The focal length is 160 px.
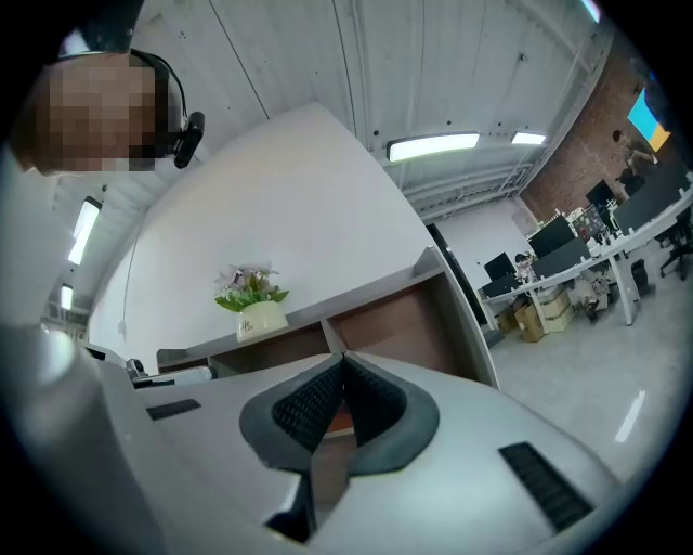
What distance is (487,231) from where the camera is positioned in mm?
3060

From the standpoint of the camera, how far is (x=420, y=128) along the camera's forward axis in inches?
58.04

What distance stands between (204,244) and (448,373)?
1013 mm

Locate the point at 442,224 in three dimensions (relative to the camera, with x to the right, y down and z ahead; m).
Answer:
(2.226, -1.127, 3.427)

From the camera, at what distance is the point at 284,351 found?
0.409 meters

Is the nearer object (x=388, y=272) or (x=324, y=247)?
(x=388, y=272)

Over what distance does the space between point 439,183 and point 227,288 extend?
3.130 m

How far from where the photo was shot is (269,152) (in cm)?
75.8

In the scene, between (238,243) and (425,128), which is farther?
(425,128)

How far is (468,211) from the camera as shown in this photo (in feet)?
10.931

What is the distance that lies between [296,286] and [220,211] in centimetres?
59.9

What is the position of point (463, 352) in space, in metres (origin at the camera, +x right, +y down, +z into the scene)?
(0.259, 0.176, 0.297)

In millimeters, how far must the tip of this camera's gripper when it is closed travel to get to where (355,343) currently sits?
313

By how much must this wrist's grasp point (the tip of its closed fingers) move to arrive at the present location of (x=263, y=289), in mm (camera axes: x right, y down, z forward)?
(-197, -12, 269)

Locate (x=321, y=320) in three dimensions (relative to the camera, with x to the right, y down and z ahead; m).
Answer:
(-0.048, 0.088, 0.297)

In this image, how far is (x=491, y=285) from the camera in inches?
92.70

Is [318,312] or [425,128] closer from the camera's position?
[318,312]

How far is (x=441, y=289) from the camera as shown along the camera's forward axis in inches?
12.93

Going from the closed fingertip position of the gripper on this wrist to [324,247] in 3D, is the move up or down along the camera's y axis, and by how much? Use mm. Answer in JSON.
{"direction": "up", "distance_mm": 132}

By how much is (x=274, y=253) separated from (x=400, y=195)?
47.2 cm

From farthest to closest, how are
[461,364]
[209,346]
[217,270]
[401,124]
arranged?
[401,124]
[217,270]
[209,346]
[461,364]

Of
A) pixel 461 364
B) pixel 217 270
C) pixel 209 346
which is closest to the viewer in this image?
pixel 461 364

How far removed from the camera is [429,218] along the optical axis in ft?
10.793

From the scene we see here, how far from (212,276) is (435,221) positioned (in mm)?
4114

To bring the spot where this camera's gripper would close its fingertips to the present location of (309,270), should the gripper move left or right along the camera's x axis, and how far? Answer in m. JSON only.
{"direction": "left", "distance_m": 0.105}

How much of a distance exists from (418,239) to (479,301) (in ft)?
10.957

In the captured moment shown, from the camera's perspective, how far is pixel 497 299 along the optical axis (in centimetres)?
228.9
